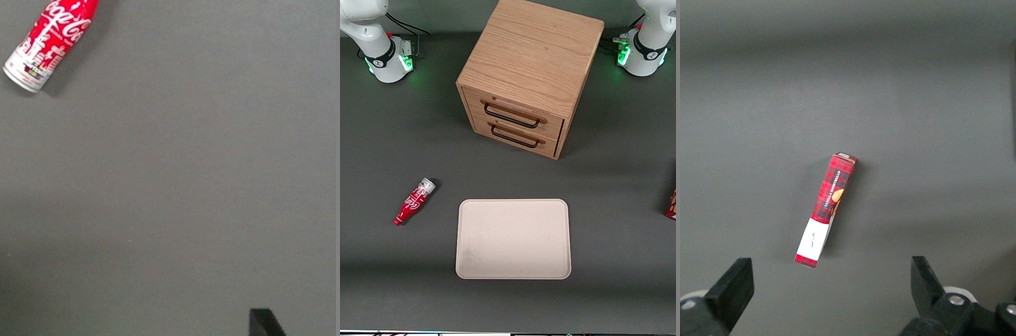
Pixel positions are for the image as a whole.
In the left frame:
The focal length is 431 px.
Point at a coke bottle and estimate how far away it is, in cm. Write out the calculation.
Position in the image: (60, 24)
Edges: (45, 7), (83, 35)
Span in pixels = √((83 − 45)² + (35 − 7)²) = 47 px
Real span ≈ 5.3 cm
Depth = focal length × real span ÷ span in pixels = 431 × 5.3 ÷ 47 = 48.6 cm
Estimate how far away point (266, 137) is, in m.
0.58
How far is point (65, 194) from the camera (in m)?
0.60
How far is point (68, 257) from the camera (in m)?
0.62
